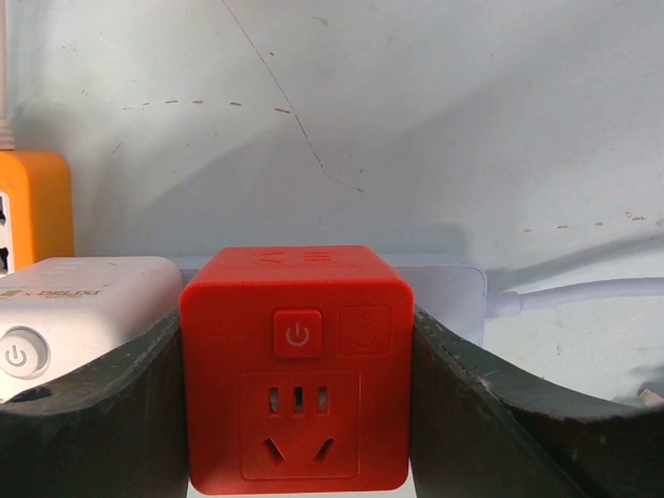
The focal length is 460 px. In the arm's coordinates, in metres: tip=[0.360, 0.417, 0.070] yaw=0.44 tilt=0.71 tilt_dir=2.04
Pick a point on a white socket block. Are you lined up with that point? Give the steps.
White socket block: at (18, 332)
Going straight down, the gripper lands at: (299, 307)
Gap right in the picture ≈ -0.073 m
Gap up in the picture ≈ 0.003 m
Picture right, in the arm's axes = (cos(yaw), sin(yaw)) = (cos(0.44), sin(0.44)) = (0.905, 0.426)
Picture up, in the arm's axes = (-sin(yaw), cos(yaw)) = (-0.426, 0.905)
Move = gap right * picture right + gap up * picture up = -0.073 * (0.905, 0.426) + 0.003 * (-0.426, 0.905) = (-0.067, -0.028) m
Target = tip + move = (0.360, 0.417) + (-0.067, -0.028) = (0.293, 0.389) m
Length of the move = sqrt((-0.067)^2 + (-0.028)^2) = 0.073 m
Lined up (within 0.02 m)? 0.073 >= 0.02, so no
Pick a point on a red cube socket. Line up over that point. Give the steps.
Red cube socket: at (298, 311)
Going straight down, the gripper lands at: (299, 307)
Gap right in the picture ≈ 0.002 m
Gap up in the picture ≈ 0.010 m
Picture right, in the arm's axes = (cos(yaw), sin(yaw)) = (cos(0.44), sin(0.44)) = (0.905, 0.426)
Picture up, in the arm's axes = (-sin(yaw), cos(yaw)) = (-0.426, 0.905)
Move = gap right * picture right + gap up * picture up = 0.002 * (0.905, 0.426) + 0.010 * (-0.426, 0.905) = (-0.002, 0.010) m
Target = tip + move = (0.360, 0.417) + (-0.002, 0.010) = (0.358, 0.427) m
Length of the move = sqrt((-0.002)^2 + 0.010^2) = 0.010 m
Lined up already (within 0.02 m)? 0.010 < 0.02, so yes
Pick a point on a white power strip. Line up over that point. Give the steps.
White power strip: at (447, 280)
Going straight down, the gripper lands at: (299, 307)
Gap right in the picture ≈ 0.056 m
Gap up in the picture ≈ 0.004 m
Picture right, in the arm's axes = (cos(yaw), sin(yaw)) = (cos(0.44), sin(0.44)) = (0.905, 0.426)
Picture up, in the arm's axes = (-sin(yaw), cos(yaw)) = (-0.426, 0.905)
Move = gap right * picture right + gap up * picture up = 0.056 * (0.905, 0.426) + 0.004 * (-0.426, 0.905) = (0.049, 0.027) m
Target = tip + move = (0.360, 0.417) + (0.049, 0.027) = (0.409, 0.444) m
Length of the move = sqrt(0.049^2 + 0.027^2) = 0.056 m
Lined up already (within 0.02 m)? 0.056 >= 0.02, so no
